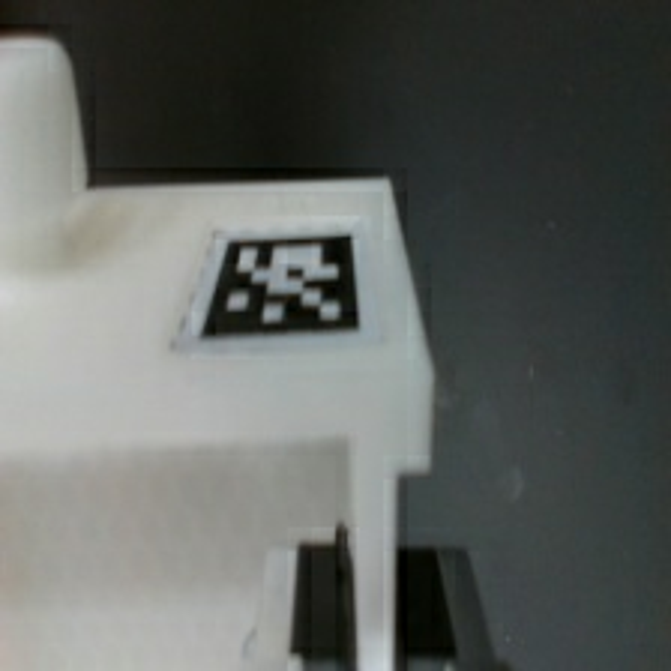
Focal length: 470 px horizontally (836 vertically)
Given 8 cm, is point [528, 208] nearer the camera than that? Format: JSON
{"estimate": false}
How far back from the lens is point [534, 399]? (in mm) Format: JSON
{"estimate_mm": 155}
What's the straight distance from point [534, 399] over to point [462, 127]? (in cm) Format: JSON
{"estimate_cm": 6}
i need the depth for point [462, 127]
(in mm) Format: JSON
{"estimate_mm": 134}
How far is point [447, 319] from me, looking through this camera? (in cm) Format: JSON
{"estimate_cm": 15}
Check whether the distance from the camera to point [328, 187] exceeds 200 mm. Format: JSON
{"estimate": false}
